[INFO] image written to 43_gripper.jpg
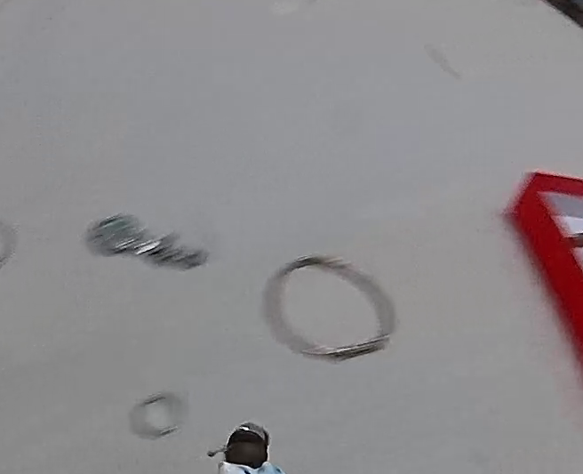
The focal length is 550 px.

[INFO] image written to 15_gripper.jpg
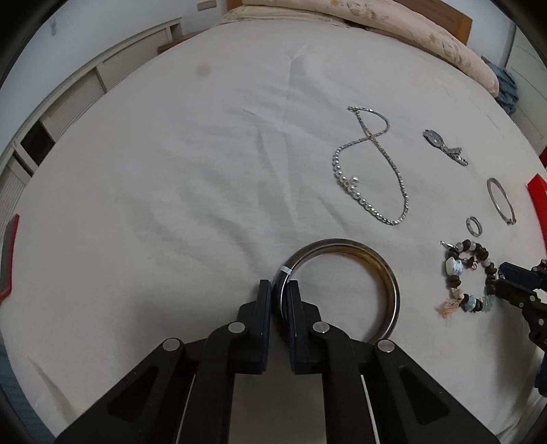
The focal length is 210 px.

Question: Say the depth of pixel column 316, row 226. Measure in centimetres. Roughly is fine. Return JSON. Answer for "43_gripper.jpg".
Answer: {"value_cm": 34}

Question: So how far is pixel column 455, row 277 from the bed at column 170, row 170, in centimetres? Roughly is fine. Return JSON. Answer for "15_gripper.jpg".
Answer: {"value_cm": 27}

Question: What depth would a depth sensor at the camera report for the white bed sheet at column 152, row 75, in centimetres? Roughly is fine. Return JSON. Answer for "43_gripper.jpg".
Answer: {"value_cm": 45}

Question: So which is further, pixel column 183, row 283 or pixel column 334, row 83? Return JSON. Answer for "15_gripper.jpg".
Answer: {"value": "pixel column 334, row 83"}

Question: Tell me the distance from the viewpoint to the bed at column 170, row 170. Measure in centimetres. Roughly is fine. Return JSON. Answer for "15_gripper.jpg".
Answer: {"value_cm": 18}

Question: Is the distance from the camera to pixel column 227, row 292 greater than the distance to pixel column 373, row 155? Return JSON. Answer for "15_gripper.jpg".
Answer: {"value": false}

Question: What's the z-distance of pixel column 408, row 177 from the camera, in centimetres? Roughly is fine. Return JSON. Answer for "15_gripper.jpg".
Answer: {"value_cm": 17}

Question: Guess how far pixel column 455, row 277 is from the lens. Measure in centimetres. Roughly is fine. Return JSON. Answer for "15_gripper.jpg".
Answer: {"value_cm": 12}

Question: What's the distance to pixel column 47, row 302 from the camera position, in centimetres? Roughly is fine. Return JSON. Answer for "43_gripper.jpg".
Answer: {"value_cm": 26}

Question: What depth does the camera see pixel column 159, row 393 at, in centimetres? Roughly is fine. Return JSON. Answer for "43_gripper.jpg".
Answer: {"value_cm": 24}

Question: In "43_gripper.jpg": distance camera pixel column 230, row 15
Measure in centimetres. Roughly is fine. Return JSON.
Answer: {"value_cm": 57}

